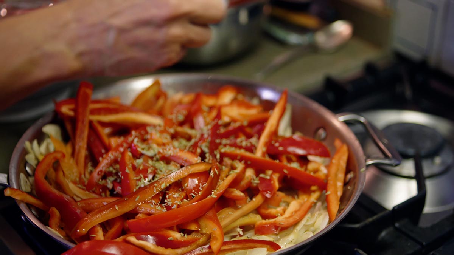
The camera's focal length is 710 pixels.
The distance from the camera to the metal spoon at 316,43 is 34.7 inches.
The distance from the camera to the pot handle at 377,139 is 24.5 inches.
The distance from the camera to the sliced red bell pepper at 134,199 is 21.9 inches.
